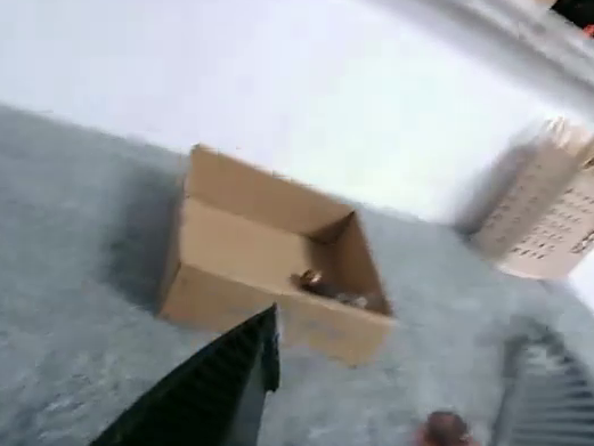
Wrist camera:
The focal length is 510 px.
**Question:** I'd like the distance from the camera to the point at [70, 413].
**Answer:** It's roughly 0.244 meters from the lens.

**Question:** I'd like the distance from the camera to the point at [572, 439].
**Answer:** It's roughly 0.082 meters from the lens.

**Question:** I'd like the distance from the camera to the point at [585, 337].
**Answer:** It's roughly 0.600 meters from the lens.

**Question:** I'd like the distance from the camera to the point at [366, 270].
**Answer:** It's roughly 0.408 meters from the lens.

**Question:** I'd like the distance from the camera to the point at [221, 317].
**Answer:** It's roughly 0.320 meters from the lens.

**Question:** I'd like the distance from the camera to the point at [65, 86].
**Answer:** It's roughly 0.436 meters from the lens.

